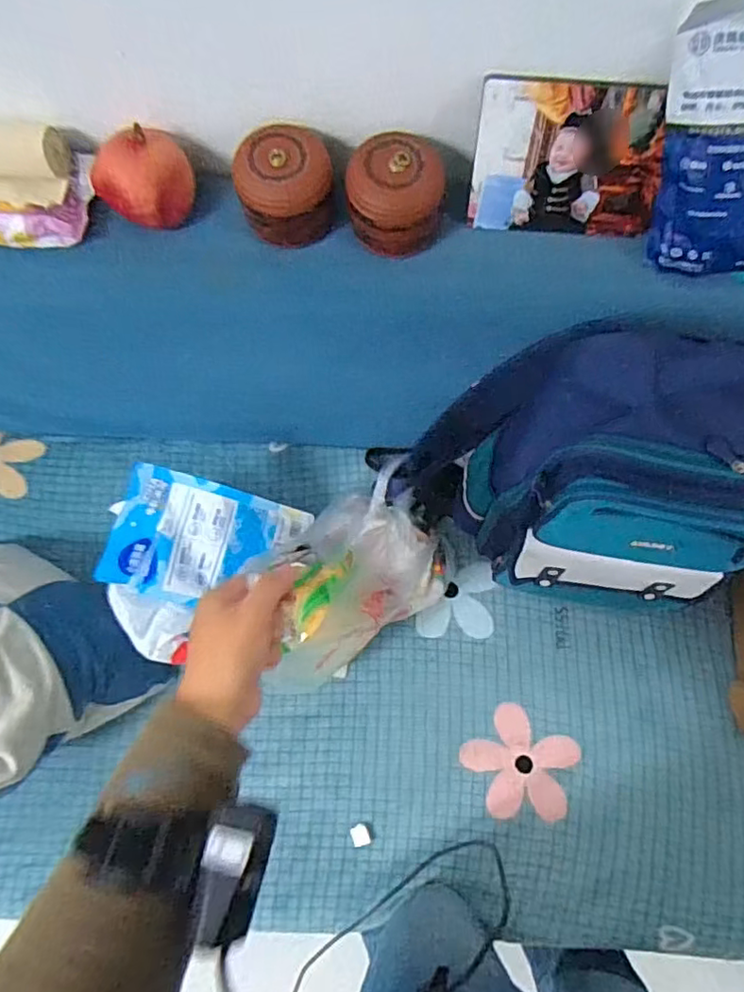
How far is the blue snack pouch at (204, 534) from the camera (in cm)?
78.3
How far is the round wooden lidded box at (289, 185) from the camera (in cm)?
64.1
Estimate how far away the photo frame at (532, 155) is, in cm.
61.8
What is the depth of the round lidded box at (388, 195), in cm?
62.9
